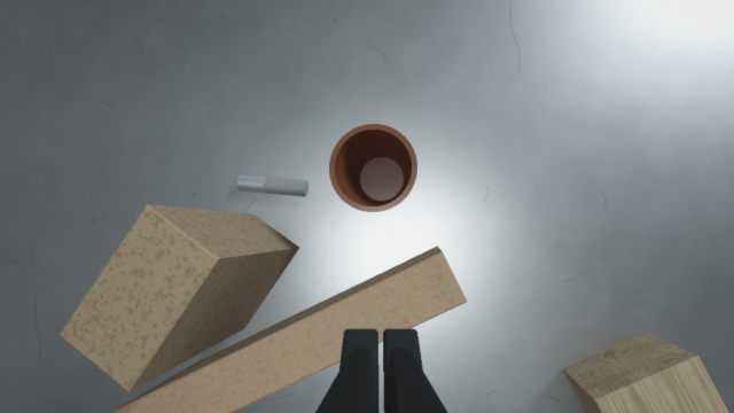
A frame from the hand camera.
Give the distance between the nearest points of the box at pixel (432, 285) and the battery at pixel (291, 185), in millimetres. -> 63
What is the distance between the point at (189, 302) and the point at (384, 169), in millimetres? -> 147
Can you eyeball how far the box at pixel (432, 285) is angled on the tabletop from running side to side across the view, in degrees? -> 26
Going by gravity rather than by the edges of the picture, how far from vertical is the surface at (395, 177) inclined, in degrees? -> 90
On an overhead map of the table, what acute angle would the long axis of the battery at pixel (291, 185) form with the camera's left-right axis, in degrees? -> 5
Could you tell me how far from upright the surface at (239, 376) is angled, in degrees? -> 90
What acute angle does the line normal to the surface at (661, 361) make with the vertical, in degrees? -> 90
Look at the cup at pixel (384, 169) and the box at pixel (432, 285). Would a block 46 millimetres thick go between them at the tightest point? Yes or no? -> No
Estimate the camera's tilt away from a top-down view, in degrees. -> 8
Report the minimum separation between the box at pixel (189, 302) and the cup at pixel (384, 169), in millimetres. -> 45
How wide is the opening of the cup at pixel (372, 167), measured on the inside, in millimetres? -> 40
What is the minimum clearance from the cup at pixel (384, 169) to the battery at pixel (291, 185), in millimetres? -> 29
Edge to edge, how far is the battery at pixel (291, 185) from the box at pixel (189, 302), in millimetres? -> 14
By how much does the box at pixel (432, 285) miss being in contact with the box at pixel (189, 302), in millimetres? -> 6
